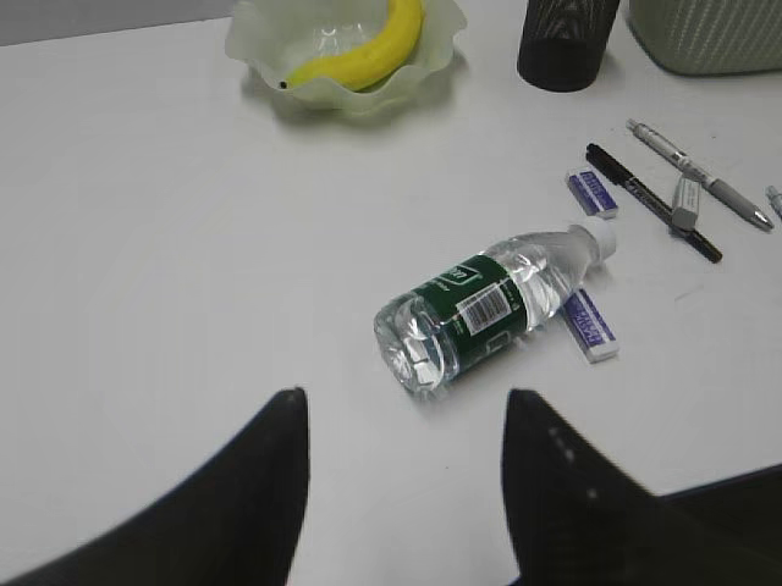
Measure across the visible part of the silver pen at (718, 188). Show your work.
Physical span ≈ 14.6 cm
Opposite edges: (628, 120), (770, 227)
Span in pixels = √((770 - 628)² + (227 - 120)²) = 178 px
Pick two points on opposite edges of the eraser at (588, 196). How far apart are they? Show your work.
Physical span ≈ 2.2 cm
Opposite edges: (579, 203), (603, 186)
Span in pixels = √((603 - 579)² + (203 - 186)²) = 29 px
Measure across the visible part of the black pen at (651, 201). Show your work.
Physical span ≈ 13.5 cm
Opposite edges: (587, 149), (720, 258)
Span in pixels = √((720 - 587)² + (258 - 149)²) = 172 px
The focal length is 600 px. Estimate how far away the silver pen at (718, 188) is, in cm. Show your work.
Distance = focal length · physical span / span in pixels = 600 · 14.6 / 178 = 49.2 cm
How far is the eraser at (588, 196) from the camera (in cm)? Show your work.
Distance = focal length · physical span / span in pixels = 600 · 2.2 / 29 = 45.5 cm
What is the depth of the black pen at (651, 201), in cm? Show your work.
Distance = focal length · physical span / span in pixels = 600 · 13.5 / 172 = 47.1 cm
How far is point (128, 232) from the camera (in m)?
0.460
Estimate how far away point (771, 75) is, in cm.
57.9
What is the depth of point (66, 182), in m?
0.492
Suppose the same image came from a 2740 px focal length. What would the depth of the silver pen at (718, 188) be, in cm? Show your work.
Distance = focal length · physical span / span in pixels = 2740 · 14.6 / 178 = 224.7 cm
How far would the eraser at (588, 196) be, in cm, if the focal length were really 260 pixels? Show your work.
Distance = focal length · physical span / span in pixels = 260 · 2.2 / 29 = 19.7 cm
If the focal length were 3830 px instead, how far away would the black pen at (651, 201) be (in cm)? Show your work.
Distance = focal length · physical span / span in pixels = 3830 · 13.5 / 172 = 300.6 cm
